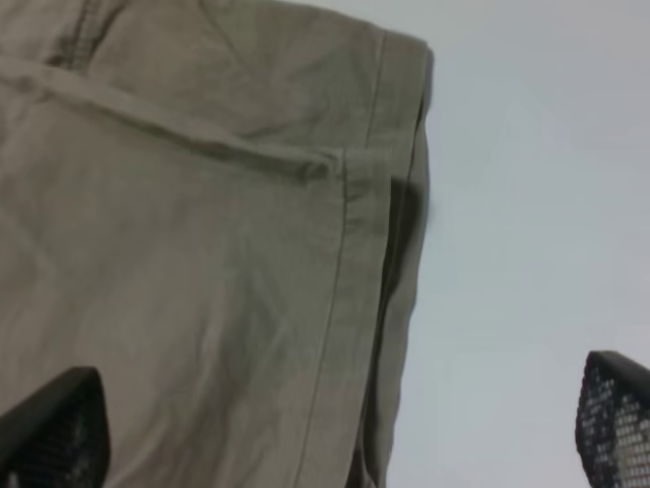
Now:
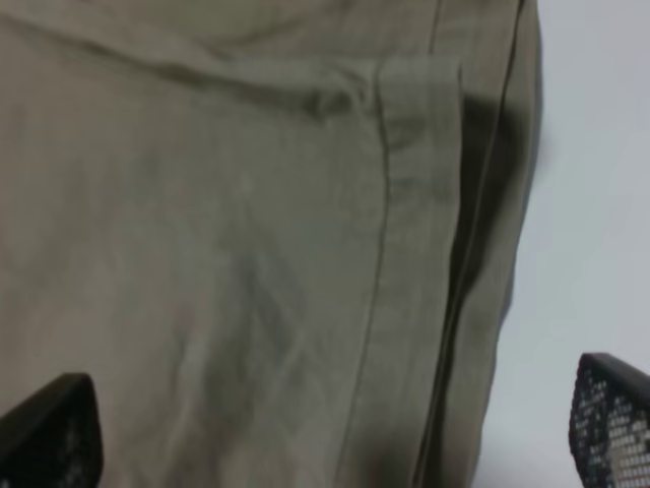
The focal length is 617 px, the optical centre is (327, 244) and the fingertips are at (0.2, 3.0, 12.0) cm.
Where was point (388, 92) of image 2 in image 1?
[351, 164]
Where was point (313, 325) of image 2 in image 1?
[292, 317]
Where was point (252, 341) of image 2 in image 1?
[250, 327]
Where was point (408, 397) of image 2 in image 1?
[355, 362]
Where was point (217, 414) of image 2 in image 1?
[227, 374]
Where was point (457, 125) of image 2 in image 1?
[387, 188]
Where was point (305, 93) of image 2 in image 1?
[300, 163]
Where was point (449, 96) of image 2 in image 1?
[385, 168]
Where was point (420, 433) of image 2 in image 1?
[364, 385]
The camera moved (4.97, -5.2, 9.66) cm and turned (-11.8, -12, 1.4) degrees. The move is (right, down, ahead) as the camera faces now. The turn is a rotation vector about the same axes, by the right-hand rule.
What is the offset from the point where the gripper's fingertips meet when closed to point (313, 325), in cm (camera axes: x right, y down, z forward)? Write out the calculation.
Match in image 1: (292, 317)
Lens distortion: small
Corrected for the turn = (292, 317) rotated by (11.8, 12, -1.4) degrees = (423, 188)
Parallax in y = 188 - 325 = -137 px
Pixels from centre = 188 - 244 = -56 px
Depth = (focal length · move down - pixels from centre · move ahead) / parallax = (617 · (-5.2) - (-56) · 9.66) / (-137) = (-3208.4 - (-540.96)) / (-137) = -2667.44 / (-137) = 19.5 cm
Right of the camera = (x - centre x) · depth / focal length = (313 - 327) · 19.5 / 617 = -0.4 cm
Down from the camera = (y - centre y) · depth / focal length = (325 - 244) · 19.5 / 617 = 2.6 cm
From the fingertips = (right, down, depth) - fingertips = (-0.4, 2.6, 19.5) - (0.2, 3.0, 12.0) = (-0.6, -0.4, 7.5) cm
Is that point where the fingertips would close? no
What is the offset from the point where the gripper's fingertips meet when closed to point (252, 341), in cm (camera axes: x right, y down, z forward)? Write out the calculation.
Match in image 1: (250, 327)
Lens distortion: small
Corrected for the turn = (250, 327) rotated by (11.8, 12, -1.4) degrees = (381, 199)
Parallax in y = 199 - 341 = -142 px
Pixels from centre = 199 - 244 = -45 px
Depth = (focal length · move down - pixels from centre · move ahead) / parallax = (617 · (-5.2) - (-45) · 9.66) / (-142) = (-3208.4 - (-434.7)) / (-142) = -2773.7 / (-142) = 19.5 cm
Right of the camera = (x - centre x) · depth / focal length = (252 - 327) · 19.5 / 617 = -2.4 cm
Down from the camera = (y - centre y) · depth / focal length = (341 - 244) · 19.5 / 617 = 3.1 cm
From the fingertips = (right, down, depth) - fingertips = (-2.4, 3.1, 19.5) - (0.2, 3.0, 12.0) = (-2.6, 0.1, 7.5) cm
Is that point where the fingertips would close? no
